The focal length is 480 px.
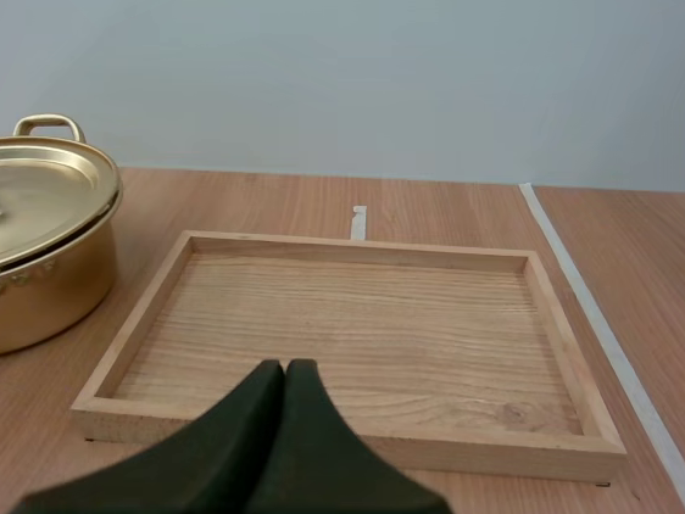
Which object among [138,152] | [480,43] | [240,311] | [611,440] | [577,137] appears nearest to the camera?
[611,440]

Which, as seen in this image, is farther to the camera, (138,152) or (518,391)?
(138,152)

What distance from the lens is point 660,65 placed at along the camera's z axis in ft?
1.308

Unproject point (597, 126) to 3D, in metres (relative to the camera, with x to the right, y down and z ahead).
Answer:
(0.235, -0.121, 0.434)

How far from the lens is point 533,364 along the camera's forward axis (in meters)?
0.276

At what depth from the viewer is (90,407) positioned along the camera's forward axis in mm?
229

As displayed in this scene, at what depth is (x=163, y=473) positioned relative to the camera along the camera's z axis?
2.37 inches

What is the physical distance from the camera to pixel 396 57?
41.0 centimetres

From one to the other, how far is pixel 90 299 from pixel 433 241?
10.05 inches

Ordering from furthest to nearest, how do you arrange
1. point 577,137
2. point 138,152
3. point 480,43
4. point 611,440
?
point 138,152
point 577,137
point 480,43
point 611,440

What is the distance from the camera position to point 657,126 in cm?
42.9

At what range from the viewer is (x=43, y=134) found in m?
0.477

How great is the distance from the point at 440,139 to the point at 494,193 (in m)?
0.073

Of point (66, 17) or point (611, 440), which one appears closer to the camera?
point (611, 440)

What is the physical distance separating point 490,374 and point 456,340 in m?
0.030

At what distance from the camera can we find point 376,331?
294 millimetres

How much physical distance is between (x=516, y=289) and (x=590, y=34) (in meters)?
0.231

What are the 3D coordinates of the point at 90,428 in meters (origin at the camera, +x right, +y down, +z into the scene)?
(-0.125, 0.085, 0.235)

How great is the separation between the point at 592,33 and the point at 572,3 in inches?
1.25

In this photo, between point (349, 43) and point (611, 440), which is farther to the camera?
point (349, 43)

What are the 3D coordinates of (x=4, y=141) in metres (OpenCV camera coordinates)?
(-0.250, -0.085, 0.345)

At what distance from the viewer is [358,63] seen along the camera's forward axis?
0.415m

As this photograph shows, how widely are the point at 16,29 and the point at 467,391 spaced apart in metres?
0.481
